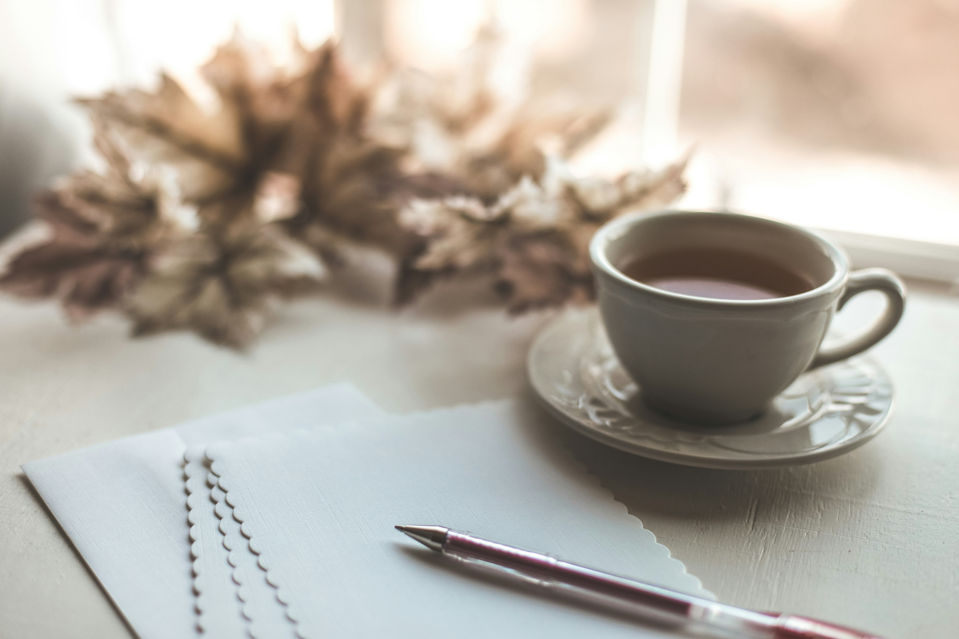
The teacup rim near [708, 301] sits 15.6 inches from the camera.
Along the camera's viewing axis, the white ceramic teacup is 15.8 inches out.
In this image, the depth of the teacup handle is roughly 17.4 inches.
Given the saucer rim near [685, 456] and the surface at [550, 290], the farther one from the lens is the surface at [550, 290].
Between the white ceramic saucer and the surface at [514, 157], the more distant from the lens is the surface at [514, 157].
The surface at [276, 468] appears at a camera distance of 16.1 inches.
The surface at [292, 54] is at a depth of 22.7 inches.
